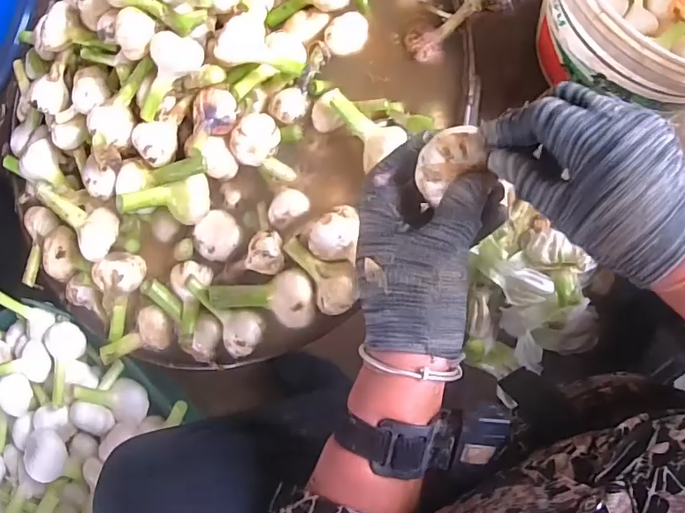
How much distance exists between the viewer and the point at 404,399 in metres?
0.303

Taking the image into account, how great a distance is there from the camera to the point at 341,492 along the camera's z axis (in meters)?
0.301

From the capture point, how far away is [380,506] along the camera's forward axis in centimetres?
30.2

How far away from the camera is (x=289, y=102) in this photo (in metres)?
0.547

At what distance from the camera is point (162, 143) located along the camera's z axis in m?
0.514

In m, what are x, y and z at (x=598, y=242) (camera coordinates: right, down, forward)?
(0.131, -0.007, 0.257)

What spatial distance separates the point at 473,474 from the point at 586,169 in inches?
7.83

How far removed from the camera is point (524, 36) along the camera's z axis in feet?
2.225

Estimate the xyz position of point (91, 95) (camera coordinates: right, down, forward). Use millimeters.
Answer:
(-281, -165, 528)

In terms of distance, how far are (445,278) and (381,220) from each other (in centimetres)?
5.6

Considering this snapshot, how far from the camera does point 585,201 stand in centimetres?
25.2

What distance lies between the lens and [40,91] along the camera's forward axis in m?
0.538

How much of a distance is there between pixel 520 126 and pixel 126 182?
1.381ft

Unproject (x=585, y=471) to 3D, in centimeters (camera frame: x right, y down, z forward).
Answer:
(11.9, 11.4, 24.4)

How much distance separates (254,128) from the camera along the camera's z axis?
1.744ft
